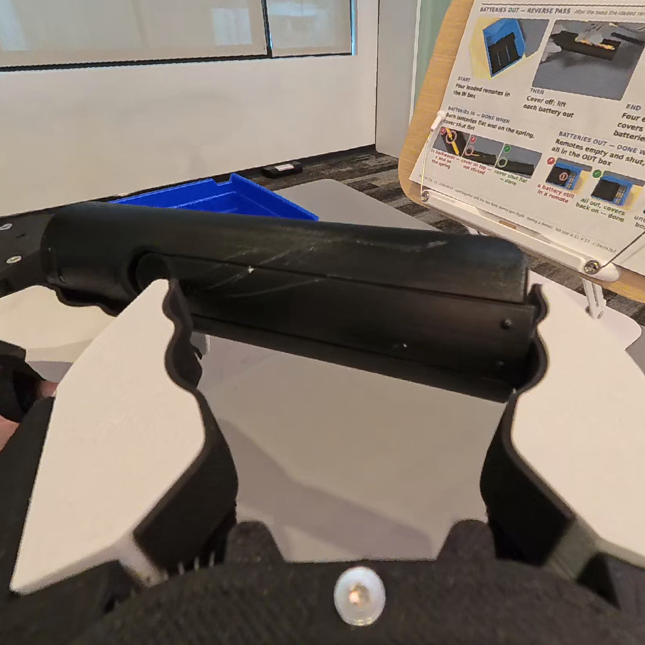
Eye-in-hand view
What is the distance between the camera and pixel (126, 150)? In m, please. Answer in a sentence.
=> The z-distance from the camera to pixel (126, 150) is 2.674 m.
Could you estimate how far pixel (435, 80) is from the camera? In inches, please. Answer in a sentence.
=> Pixel (435, 80) is at a depth of 17.7 in.
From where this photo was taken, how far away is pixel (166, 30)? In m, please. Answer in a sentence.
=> Seen from the camera, pixel (166, 30) lies at a depth of 2.538 m.
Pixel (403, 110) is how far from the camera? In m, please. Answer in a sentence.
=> The depth of pixel (403, 110) is 3.253 m.
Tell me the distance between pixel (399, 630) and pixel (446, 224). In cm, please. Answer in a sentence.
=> The 3D distance between pixel (399, 630) and pixel (446, 224) comes to 251.9 cm.
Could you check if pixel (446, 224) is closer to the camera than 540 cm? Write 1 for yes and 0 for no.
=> 1
